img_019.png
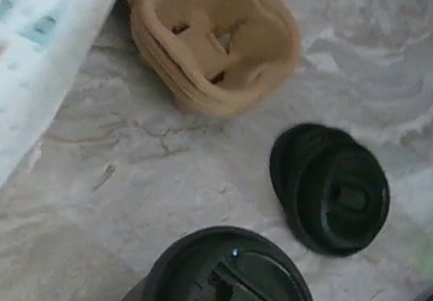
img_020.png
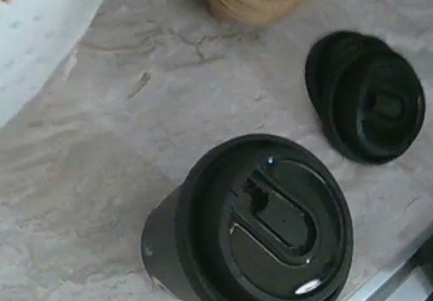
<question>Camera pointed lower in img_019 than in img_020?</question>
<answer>no</answer>
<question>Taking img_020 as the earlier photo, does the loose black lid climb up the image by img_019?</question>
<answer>no</answer>
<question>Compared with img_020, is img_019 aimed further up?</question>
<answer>yes</answer>
